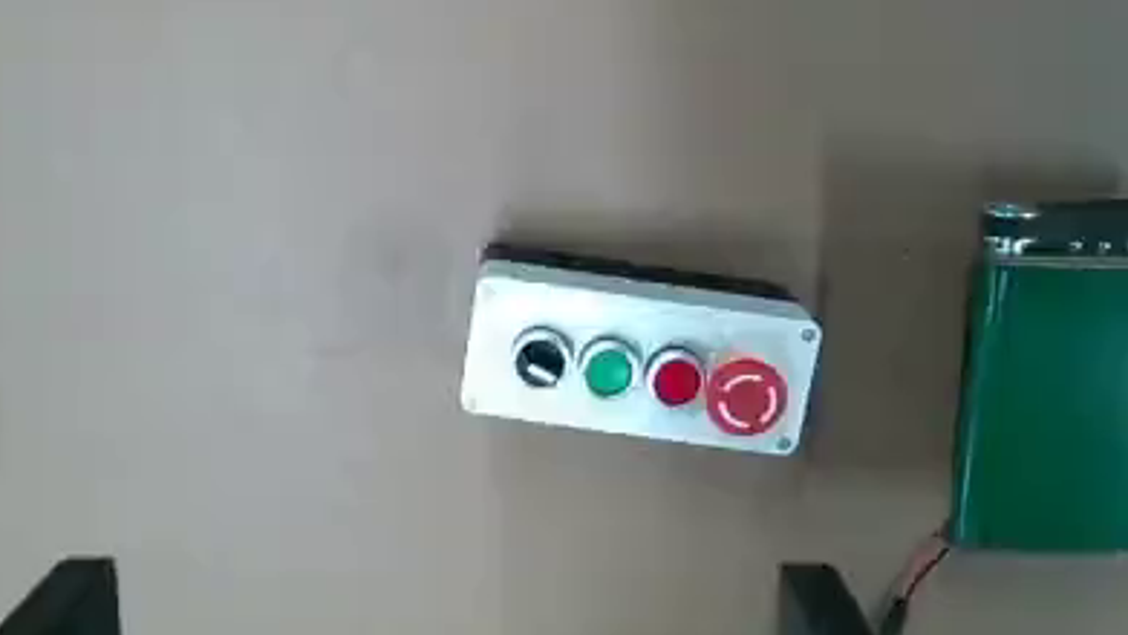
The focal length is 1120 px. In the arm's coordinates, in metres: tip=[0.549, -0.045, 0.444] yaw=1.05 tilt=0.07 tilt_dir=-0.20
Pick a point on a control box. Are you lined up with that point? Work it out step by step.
Control box: at (584, 344)
Going straight down, the gripper lands at: (495, 152)
Error right in the picture ~ 0.043 m
Error up in the picture ~ -0.087 m
Picture right, in the arm's axes = (cos(yaw), sin(yaw)) = (cos(1.05), sin(1.05)) = (0.498, 0.867)
Picture up, in the arm's axes = (-sin(yaw), cos(yaw)) = (-0.867, 0.498)
Move = error right * picture right + error up * picture up = 0.043 * (0.498, 0.867) + (-0.087) * (-0.867, 0.498) = (0.097, -0.006) m
Target = tip + move = (0.549, -0.045) + (0.097, -0.006) = (0.646, -0.051) m
Length of the move = sqrt(0.097**2 + (-0.006)**2) = 0.097 m
Lined up (within 0.02 m)? 0.097 >= 0.02, so no
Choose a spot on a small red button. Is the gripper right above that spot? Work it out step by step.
Small red button: at (745, 388)
Going straight down, the gripper lands at: (495, 152)
Error right in the picture ~ 0.120 m
Error up in the picture ~ -0.105 m
Picture right, in the arm's axes = (cos(yaw), sin(yaw)) = (cos(1.05), sin(1.05)) = (0.498, 0.867)
Picture up, in the arm's axes = (-sin(yaw), cos(yaw)) = (-0.867, 0.498)
Move = error right * picture right + error up * picture up = 0.120 * (0.498, 0.867) + (-0.105) * (-0.867, 0.498) = (0.151, 0.052) m
Target = tip + move = (0.549, -0.045) + (0.151, 0.052) = (0.700, 0.007) m
Length of the move = sqrt(0.151**2 + 0.052**2) = 0.160 m
Lined up (within 0.02 m)? 0.160 >= 0.02, so no
